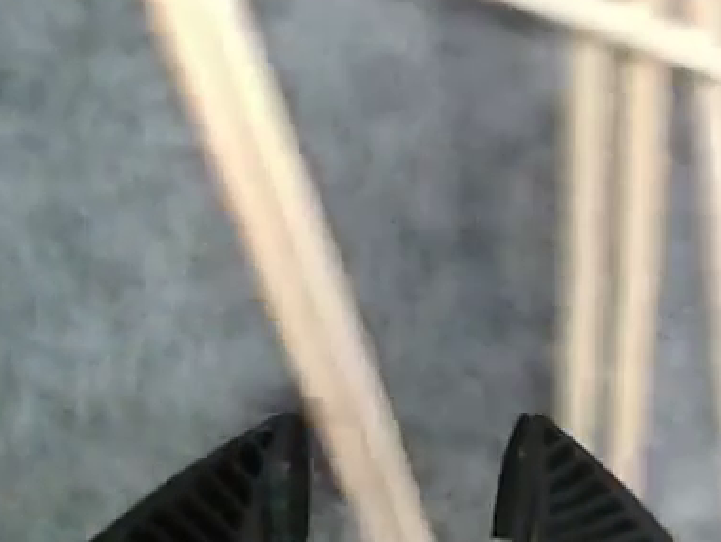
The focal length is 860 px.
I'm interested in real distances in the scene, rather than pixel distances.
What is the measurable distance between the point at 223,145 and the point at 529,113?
0.170 feet

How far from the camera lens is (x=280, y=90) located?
0.127 metres

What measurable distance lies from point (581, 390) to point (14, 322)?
0.335ft

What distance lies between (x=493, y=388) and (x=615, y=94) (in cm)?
5.7

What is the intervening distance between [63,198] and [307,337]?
0.145 ft

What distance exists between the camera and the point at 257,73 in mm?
125

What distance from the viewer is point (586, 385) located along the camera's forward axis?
0.166 m

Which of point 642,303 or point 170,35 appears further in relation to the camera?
point 642,303

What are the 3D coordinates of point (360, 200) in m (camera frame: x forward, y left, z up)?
(0.137, 0.000, 0.011)

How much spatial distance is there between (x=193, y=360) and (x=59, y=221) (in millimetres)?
30

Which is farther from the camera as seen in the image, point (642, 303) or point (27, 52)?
point (642, 303)

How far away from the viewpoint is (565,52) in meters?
0.144

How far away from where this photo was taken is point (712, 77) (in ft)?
0.506

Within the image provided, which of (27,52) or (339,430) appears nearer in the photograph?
(27,52)

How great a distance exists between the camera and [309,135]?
0.131 meters

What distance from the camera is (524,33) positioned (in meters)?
0.140

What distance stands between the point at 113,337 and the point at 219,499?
3.3 cm

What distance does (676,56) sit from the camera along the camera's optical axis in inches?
5.91

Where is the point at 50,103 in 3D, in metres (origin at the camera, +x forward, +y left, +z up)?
(0.116, 0.041, 0.022)

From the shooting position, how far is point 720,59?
15.4 cm

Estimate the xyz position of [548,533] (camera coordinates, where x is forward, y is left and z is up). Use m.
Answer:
(0.104, -0.023, -0.032)
